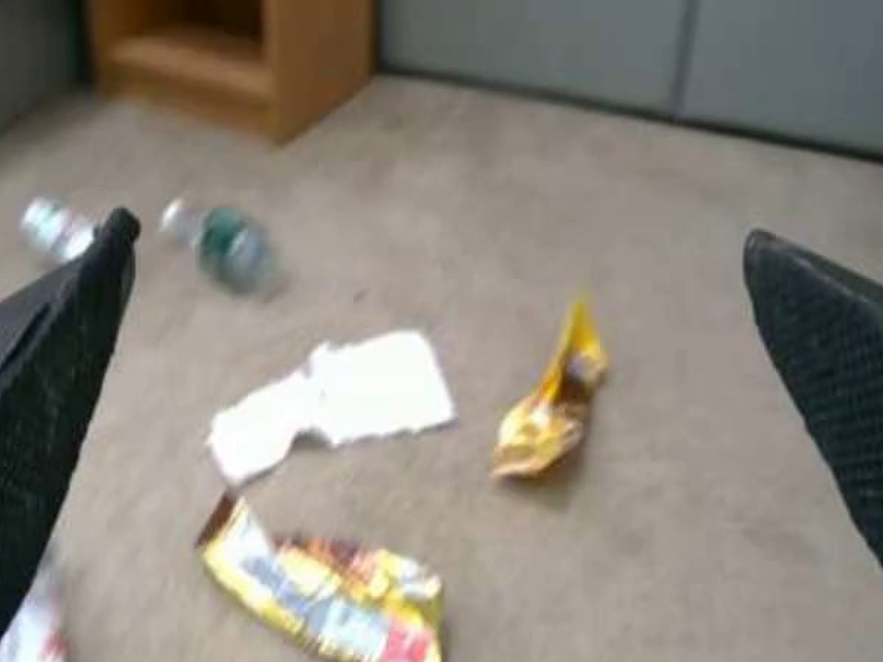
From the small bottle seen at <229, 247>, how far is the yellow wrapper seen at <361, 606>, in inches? 15.0
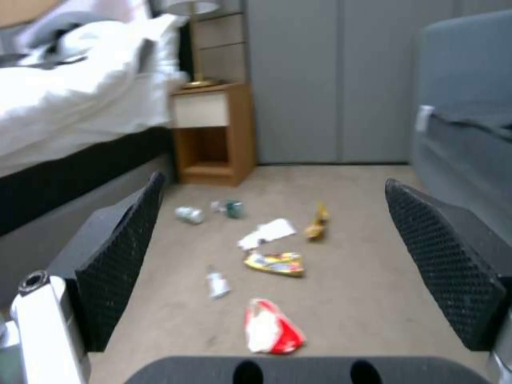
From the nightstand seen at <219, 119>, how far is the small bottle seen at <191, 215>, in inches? 17.6
